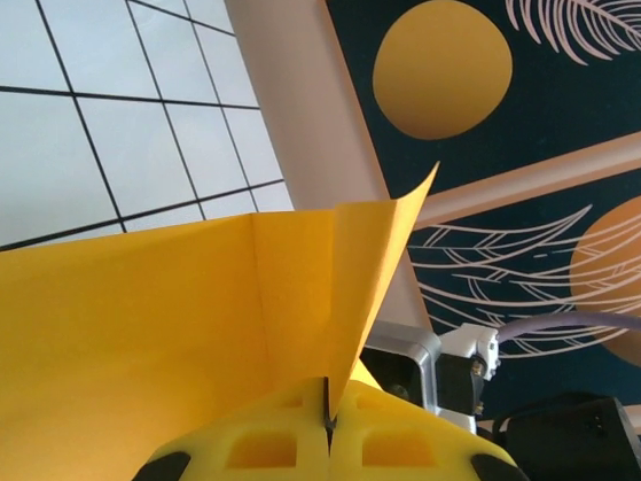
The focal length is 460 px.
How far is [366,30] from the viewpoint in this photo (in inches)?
24.63

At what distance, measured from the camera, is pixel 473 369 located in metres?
0.190

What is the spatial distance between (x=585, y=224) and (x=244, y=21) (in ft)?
1.844

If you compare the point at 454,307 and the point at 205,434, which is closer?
the point at 205,434

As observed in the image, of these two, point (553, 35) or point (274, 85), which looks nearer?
point (553, 35)

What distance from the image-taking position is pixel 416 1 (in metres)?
0.597

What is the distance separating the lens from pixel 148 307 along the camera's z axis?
19.5 cm

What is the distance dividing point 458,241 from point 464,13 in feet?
0.993

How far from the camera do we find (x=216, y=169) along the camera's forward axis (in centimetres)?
48.1

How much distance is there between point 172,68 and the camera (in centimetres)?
45.6

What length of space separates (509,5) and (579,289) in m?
0.380

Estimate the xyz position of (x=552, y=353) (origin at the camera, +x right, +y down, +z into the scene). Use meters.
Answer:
(0.323, 0.156, 0.626)

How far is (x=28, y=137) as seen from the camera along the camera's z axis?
0.976 feet

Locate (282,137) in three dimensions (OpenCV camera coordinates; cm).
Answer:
(-5.5, -15.0, 65.7)

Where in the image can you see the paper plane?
(131, 325)

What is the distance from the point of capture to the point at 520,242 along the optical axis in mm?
614

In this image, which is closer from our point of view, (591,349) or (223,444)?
(223,444)

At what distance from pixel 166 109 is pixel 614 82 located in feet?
1.704
